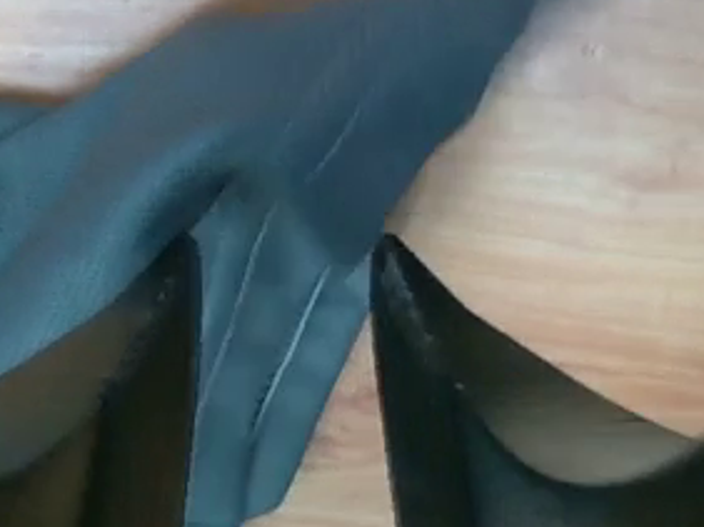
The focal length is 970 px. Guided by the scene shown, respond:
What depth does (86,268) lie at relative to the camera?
17.7cm

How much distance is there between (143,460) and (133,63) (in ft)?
0.332

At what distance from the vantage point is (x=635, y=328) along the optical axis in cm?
20.7

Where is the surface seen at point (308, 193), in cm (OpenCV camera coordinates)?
(-0.8, -1.3, 18.4)

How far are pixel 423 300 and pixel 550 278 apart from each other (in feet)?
0.294

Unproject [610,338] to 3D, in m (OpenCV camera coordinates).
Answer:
(0.054, 0.015, 0.209)

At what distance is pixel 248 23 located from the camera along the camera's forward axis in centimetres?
17.6

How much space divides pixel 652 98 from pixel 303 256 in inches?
2.89

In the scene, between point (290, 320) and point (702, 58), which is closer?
point (702, 58)

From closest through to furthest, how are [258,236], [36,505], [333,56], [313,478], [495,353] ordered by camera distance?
[36,505] < [495,353] < [333,56] < [258,236] < [313,478]

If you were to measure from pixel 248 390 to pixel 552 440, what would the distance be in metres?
0.141

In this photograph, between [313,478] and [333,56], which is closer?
[333,56]

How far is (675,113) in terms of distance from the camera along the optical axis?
181mm

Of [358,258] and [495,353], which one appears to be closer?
[495,353]

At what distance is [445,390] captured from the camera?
93 mm

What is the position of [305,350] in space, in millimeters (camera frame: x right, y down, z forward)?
(-10, 18, 210)

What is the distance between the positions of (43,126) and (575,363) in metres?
0.121

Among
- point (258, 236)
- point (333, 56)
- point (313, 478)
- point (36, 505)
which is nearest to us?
point (36, 505)

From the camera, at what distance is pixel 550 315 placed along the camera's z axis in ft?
0.678

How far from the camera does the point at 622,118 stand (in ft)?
0.598

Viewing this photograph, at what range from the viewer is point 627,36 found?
17.4 cm

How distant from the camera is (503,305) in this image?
20.6 centimetres
